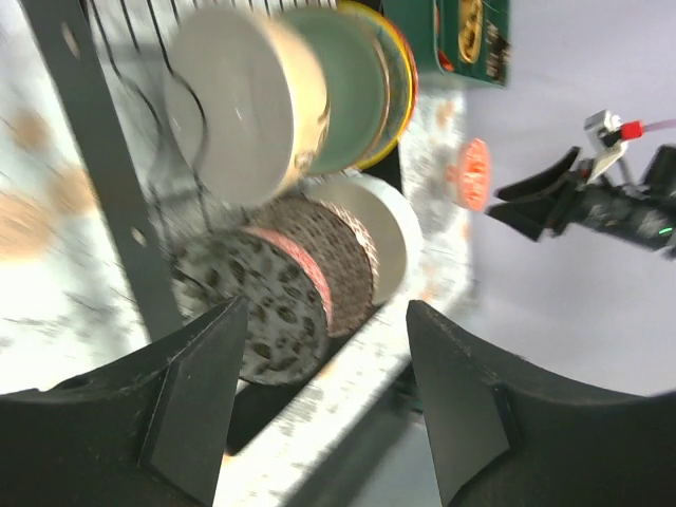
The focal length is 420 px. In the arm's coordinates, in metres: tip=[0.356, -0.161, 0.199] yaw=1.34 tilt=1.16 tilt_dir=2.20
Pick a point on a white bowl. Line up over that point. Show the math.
White bowl: at (381, 208)
Going straight down, the gripper lands at: (80, 269)
Error right in the image ≈ 0.174 m
Error up in the image ≈ 0.038 m
Image right, in the arm's axes = (cos(yaw), sin(yaw)) = (cos(1.34), sin(1.34)) = (0.229, 0.973)
Image up, in the arm's axes = (-sin(yaw), cos(yaw)) = (-0.973, 0.229)
Move = error right × image right + error up × image up = 0.174 × (0.229, 0.973) + 0.038 × (-0.973, 0.229) = (0.003, 0.178) m
Target = tip + move = (0.356, -0.161) + (0.003, 0.178) = (0.359, 0.017) m
Distance to move = √(0.003² + 0.178²) = 0.178 m
Lined up to begin with (within 0.02 m)? 0.178 ≥ 0.02, so no
